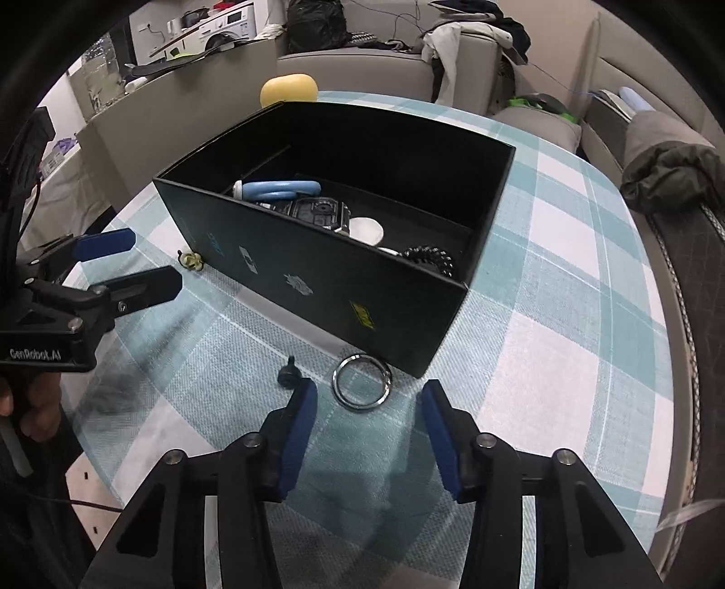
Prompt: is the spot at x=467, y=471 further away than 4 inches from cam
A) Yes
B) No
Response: B

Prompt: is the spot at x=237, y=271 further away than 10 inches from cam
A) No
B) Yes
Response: A

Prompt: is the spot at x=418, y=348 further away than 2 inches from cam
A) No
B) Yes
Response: B

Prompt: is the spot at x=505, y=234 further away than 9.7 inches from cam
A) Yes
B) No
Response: B

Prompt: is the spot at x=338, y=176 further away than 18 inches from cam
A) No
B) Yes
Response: A

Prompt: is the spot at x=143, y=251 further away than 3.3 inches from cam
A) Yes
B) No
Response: A

